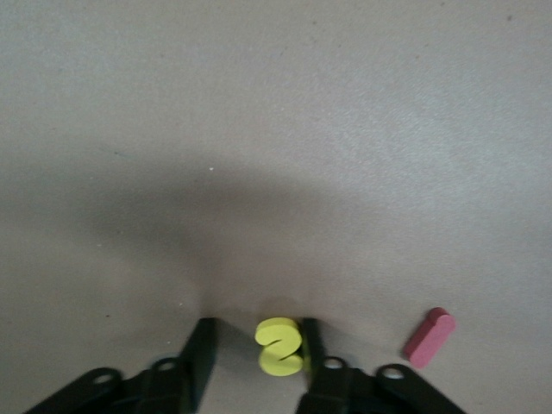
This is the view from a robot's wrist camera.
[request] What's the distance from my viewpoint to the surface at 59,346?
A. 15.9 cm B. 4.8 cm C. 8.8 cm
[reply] A
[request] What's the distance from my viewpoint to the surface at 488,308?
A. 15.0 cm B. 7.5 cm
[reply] A
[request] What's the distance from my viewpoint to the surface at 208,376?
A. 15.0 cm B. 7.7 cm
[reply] A
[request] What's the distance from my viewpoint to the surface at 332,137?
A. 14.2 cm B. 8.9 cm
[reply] A
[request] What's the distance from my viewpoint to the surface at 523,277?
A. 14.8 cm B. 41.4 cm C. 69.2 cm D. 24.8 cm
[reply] A
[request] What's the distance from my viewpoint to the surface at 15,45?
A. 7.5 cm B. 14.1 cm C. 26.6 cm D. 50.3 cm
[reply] B
